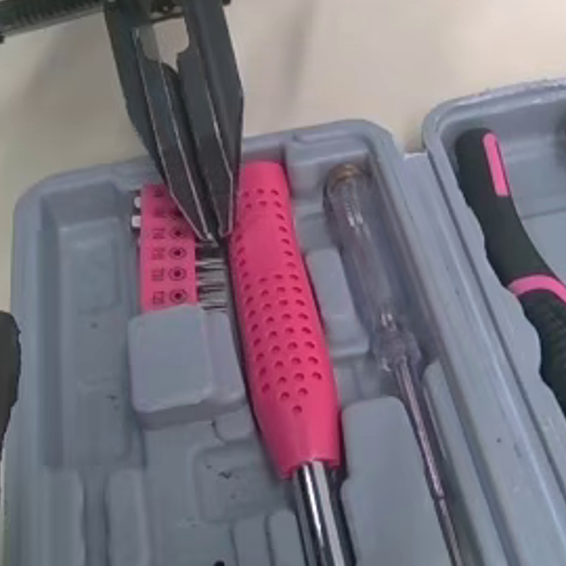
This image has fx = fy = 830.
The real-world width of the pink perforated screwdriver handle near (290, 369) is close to 2.1 cm.
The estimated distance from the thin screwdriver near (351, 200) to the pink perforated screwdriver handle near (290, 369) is 6.3 cm.
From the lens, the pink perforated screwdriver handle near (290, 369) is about 20.6 cm away.
